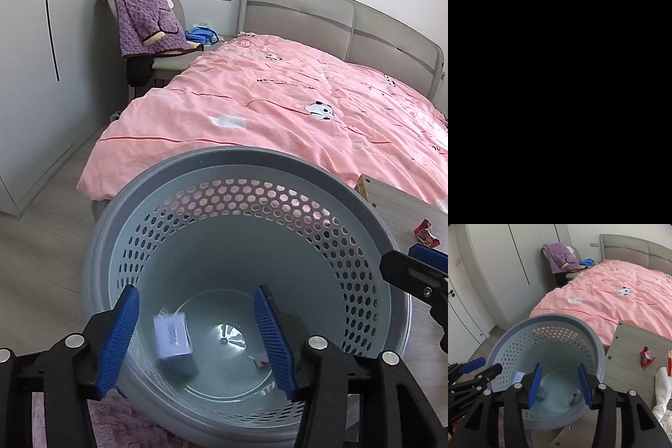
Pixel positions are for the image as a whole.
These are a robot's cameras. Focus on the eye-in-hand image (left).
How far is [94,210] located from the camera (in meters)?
0.519

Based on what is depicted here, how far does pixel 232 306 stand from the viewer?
16.09 inches

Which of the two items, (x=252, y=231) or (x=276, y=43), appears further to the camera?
(x=276, y=43)

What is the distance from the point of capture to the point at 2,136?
2.338 ft

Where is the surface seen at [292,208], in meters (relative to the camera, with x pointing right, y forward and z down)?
(0.080, 0.294, -0.018)

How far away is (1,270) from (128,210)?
1.019 m

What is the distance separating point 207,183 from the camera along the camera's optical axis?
0.270 m

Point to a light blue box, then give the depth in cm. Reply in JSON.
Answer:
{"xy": [173, 343], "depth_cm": 23.3}

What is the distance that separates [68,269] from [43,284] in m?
0.122

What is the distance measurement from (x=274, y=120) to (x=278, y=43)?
1.374 m

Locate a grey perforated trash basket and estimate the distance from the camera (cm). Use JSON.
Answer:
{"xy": [237, 165], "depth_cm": 26.6}

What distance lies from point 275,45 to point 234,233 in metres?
1.611

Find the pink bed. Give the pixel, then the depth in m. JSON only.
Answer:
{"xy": [299, 114], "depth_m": 0.579}

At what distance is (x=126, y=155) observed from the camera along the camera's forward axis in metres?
0.469

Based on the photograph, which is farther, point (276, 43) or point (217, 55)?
point (276, 43)

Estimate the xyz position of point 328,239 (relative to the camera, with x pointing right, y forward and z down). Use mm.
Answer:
(120, 278, 16)

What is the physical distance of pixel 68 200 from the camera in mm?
1042

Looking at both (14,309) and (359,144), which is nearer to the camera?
(359,144)

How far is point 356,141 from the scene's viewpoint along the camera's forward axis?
544 mm

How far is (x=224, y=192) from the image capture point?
28.7cm

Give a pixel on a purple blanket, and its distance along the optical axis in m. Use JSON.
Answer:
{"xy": [144, 18], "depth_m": 0.903}

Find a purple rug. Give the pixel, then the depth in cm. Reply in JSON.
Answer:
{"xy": [132, 441], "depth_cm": 19.7}
